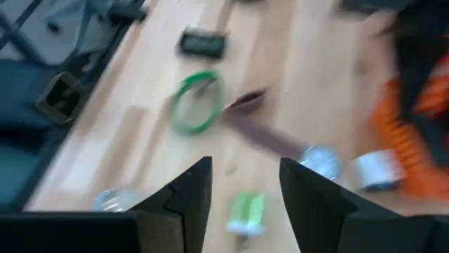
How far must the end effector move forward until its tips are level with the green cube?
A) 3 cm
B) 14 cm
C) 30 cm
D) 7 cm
D

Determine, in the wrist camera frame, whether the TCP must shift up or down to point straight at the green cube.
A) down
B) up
A

